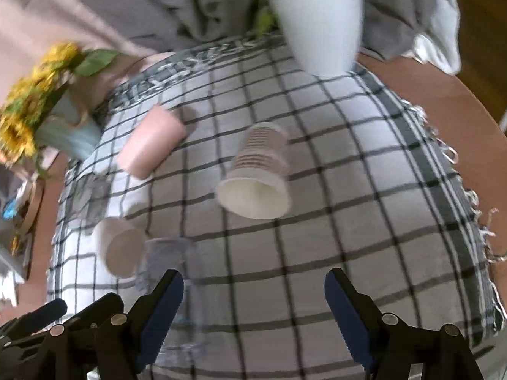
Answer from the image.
Question: right or left: where does the pink cup at (160, 131) have to go to get to the white cup at (253, 190)?
Answer: right

Question: In the displayed image, does the pink cup at (160, 131) lie down or up relative to the white plant pot at (321, 25)?
Answer: down

Question: Which vertical direction in the frame gets the pink cup at (160, 131) over to the cloth at (382, 208)?
Answer: down

Question: The white plant pot at (321, 25): which way does the pink cup at (160, 131) have to move to get there, right or left?
Answer: right

